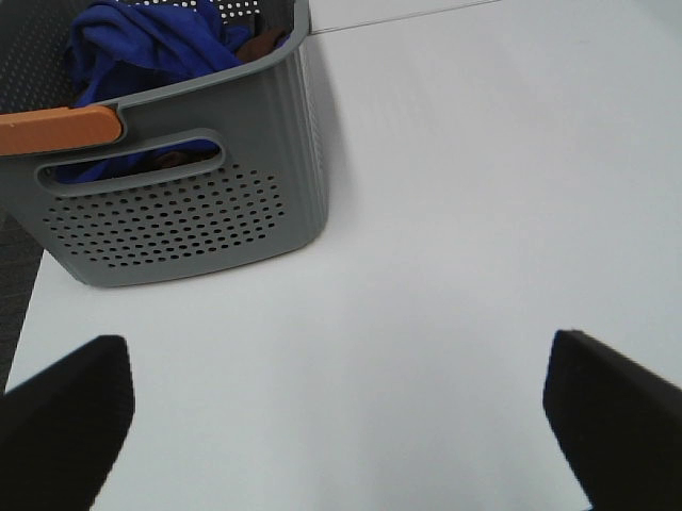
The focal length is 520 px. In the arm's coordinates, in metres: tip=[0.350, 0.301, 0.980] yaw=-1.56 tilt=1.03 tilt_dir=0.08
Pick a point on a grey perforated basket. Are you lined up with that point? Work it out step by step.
Grey perforated basket: at (181, 214)
Where the gripper would land, going straight down: below the image
Gap right in the image ≈ -0.133 m
Gap up in the image ≈ 0.200 m
Image right, in the arm's axes = (cos(yaw), sin(yaw)) = (cos(-1.56), sin(-1.56)) = (0.011, -1.000)
Image up, in the arm's axes = (-sin(yaw), cos(yaw)) = (1.000, 0.011)
Move = gap right · image right + gap up · image up = -0.133 · (0.011, -1.000) + 0.200 · (1.000, 0.011) = (0.199, 0.135) m
New position = tip + move = (0.350, 0.301) + (0.199, 0.135) = (0.549, 0.436) m
Distance to move = √(0.199² + 0.135²) = 0.240 m
Lined up (within 0.02 m)? 0.240 ≥ 0.02, so no
